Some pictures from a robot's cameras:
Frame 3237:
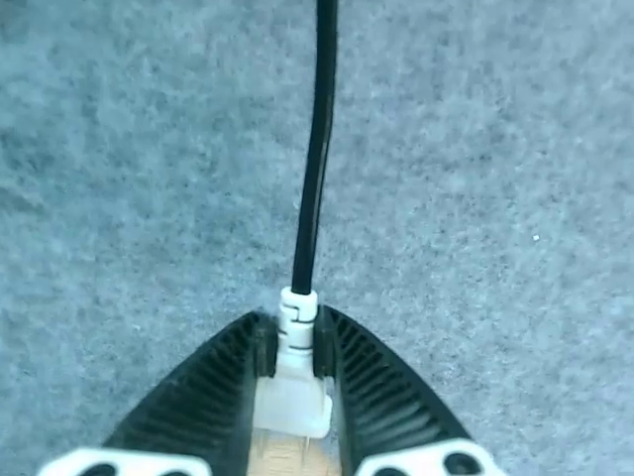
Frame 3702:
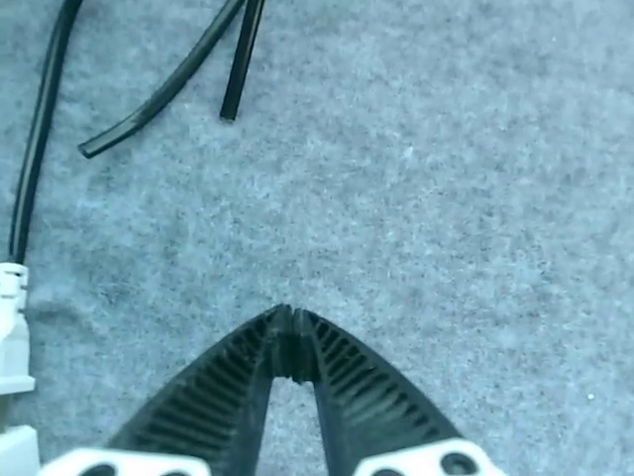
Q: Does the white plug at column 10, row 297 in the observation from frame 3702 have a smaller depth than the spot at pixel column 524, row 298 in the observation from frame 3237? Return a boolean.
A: True
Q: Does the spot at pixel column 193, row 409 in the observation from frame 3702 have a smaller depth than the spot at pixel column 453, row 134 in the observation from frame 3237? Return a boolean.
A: True
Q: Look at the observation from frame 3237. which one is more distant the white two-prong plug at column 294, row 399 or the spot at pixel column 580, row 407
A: The spot at pixel column 580, row 407.
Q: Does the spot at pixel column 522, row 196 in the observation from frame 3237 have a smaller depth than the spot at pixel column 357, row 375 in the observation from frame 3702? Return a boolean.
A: False
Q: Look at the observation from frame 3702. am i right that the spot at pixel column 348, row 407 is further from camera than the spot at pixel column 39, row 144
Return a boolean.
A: False
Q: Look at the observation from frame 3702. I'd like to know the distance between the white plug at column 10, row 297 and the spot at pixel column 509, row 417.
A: 6.3 inches.
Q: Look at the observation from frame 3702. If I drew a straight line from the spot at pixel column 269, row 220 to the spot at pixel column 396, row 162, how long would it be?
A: 2.0 inches.
